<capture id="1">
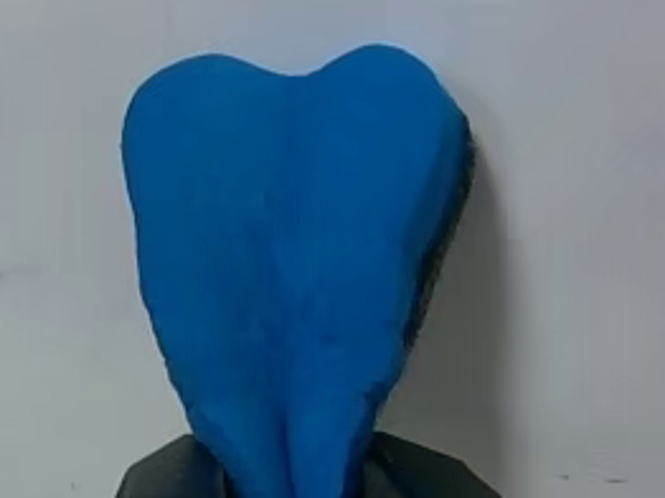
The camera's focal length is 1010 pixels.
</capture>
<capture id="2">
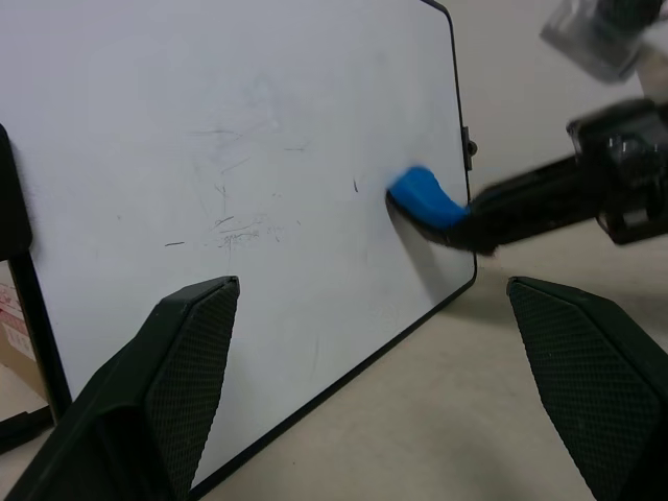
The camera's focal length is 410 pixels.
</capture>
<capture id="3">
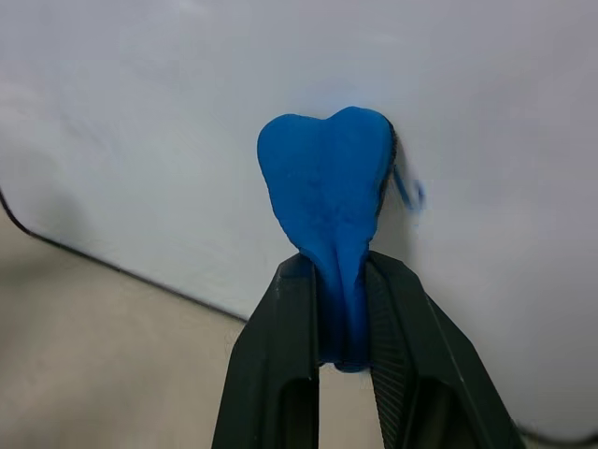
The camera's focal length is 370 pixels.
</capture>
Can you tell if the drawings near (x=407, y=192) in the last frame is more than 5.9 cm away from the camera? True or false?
True.
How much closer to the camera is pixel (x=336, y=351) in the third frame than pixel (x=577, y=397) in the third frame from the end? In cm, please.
3.4 cm.
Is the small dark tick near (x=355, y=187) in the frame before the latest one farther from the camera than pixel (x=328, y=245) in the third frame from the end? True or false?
True.
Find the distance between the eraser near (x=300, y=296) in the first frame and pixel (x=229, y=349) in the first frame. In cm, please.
Around 0.9 cm.
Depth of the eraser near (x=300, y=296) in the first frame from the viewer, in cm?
Around 9.8 cm.
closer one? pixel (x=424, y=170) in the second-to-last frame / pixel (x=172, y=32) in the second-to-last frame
Pixel (x=172, y=32) in the second-to-last frame.
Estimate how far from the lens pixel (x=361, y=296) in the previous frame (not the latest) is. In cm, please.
Around 19.9 cm.
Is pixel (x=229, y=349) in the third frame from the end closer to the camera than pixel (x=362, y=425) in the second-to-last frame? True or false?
True.
